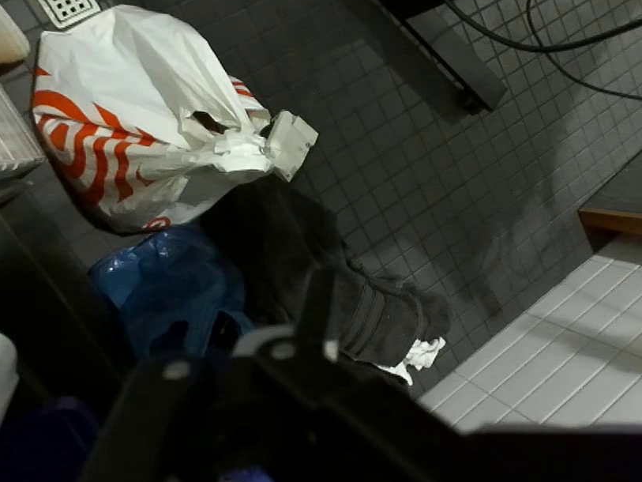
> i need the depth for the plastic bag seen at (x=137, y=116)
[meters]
approximately 0.832 meters
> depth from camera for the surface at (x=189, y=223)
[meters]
approximately 1.064 meters
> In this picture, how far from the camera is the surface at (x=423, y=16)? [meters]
approximately 1.134 meters
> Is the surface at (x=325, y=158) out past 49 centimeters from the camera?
yes
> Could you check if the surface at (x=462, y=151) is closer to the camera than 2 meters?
yes
